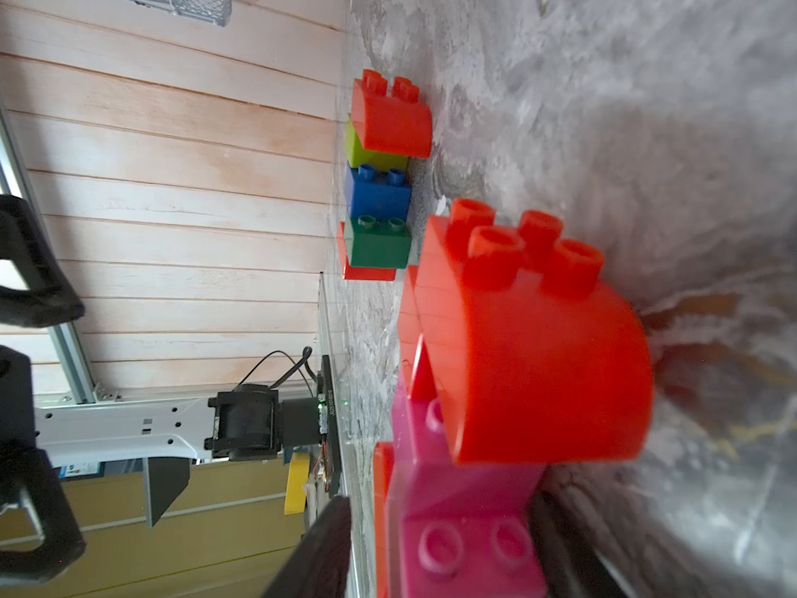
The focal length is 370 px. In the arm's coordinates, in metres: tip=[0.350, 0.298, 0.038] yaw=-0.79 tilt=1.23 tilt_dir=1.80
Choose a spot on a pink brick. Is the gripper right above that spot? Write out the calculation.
Pink brick: at (463, 545)
Going straight down, the gripper lands at: (526, 499)
Gap right in the picture ≈ 0.021 m, ignoring height (the point only appears left of the landing spot because of the viewpoint)
Gap up in the picture ≈ 0.006 m, ignoring height (the point only appears below the landing spot because of the viewpoint)
Picture right, in the arm's axes = (cos(yaw), sin(yaw)) = (cos(-0.79), sin(-0.79)) = (0.704, -0.710)
Picture up, in the arm's axes = (-sin(yaw), cos(yaw)) = (0.710, 0.704)
Move = gap right * picture right + gap up * picture up = 0.021 * (0.704, -0.710) + 0.006 * (0.710, 0.704) = (0.019, -0.011) m
New position = tip + move = (0.350, 0.298) + (0.019, -0.011) = (0.369, 0.287) m
Length of the move = sqrt(0.019^2 + (-0.011)^2) = 0.022 m
Lined up (within 0.02 m)? 0.022 >= 0.02, so no
